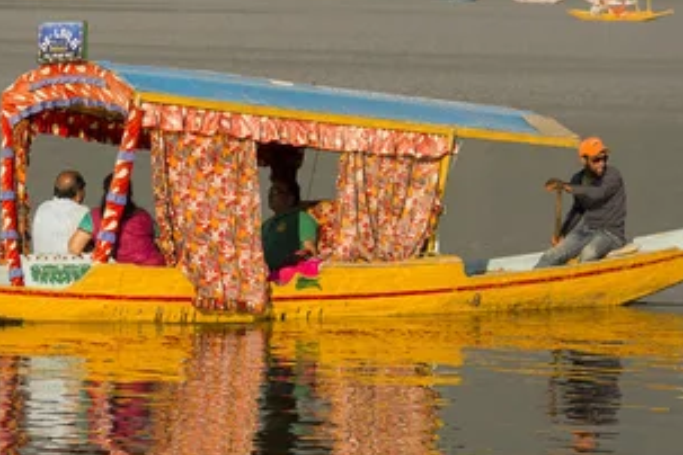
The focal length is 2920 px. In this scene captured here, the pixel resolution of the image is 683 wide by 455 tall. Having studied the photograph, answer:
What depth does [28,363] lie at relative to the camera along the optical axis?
1238 inches

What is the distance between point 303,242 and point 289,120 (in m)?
1.61

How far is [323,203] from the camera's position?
3597 centimetres

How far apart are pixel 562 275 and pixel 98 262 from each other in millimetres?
6290

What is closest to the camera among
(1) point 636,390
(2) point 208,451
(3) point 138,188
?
(2) point 208,451

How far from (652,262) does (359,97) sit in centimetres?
441

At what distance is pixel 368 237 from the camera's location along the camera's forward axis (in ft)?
117

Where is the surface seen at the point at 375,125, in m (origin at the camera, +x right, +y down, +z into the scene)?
(0.40, -1.23, 35.03)

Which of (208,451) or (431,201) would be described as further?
(431,201)

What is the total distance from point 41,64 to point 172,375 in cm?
501

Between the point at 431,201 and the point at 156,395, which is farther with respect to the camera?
the point at 431,201

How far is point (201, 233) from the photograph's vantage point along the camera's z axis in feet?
111

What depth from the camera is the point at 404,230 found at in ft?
117

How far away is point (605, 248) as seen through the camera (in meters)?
36.9

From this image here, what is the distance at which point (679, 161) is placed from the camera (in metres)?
67.4

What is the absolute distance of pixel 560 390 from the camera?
3104 centimetres

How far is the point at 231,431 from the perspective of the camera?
90.6ft

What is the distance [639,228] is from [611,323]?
13.1 metres

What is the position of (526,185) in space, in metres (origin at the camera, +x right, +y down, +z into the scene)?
(3.58, -0.81, 56.87)

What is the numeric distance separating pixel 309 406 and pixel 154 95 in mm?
5973

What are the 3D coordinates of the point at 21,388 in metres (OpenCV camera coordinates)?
(-3.29, 1.66, 29.87)

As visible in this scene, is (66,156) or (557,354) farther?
(66,156)

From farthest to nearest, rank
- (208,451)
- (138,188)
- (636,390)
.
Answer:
(138,188) > (636,390) > (208,451)
